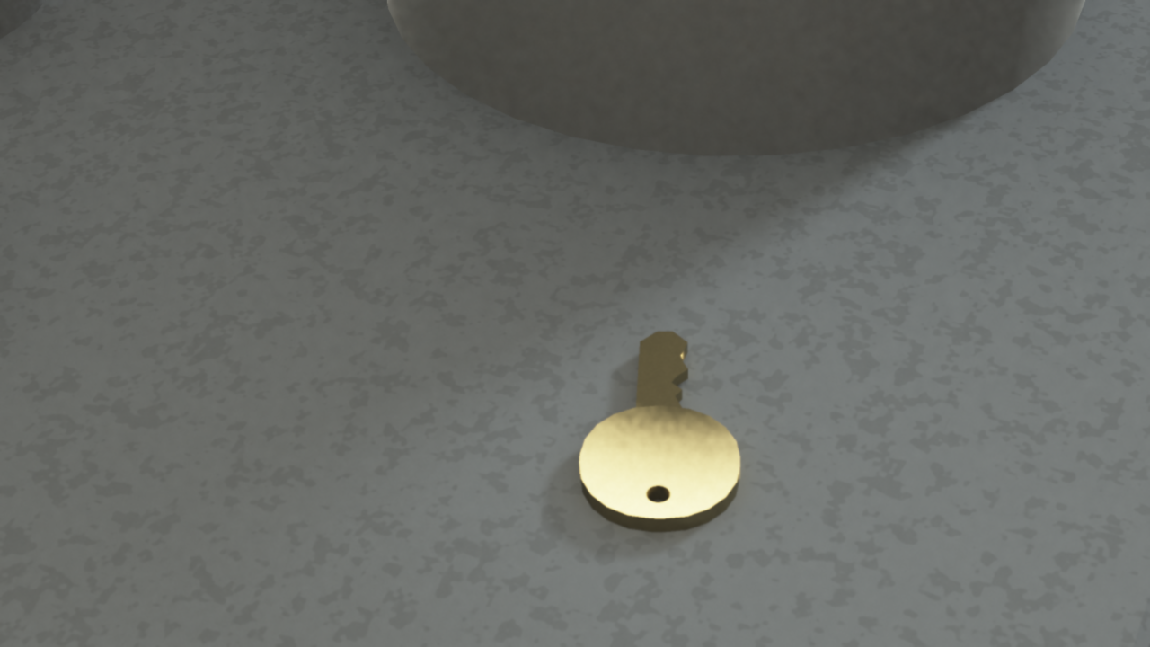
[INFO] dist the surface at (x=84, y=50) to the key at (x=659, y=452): 7 inches
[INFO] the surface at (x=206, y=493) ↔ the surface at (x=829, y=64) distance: 6 inches
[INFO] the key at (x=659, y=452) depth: 11 inches
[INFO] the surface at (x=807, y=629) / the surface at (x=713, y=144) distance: 5 inches
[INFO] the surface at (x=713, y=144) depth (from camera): 14 inches
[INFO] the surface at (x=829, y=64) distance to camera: 14 inches
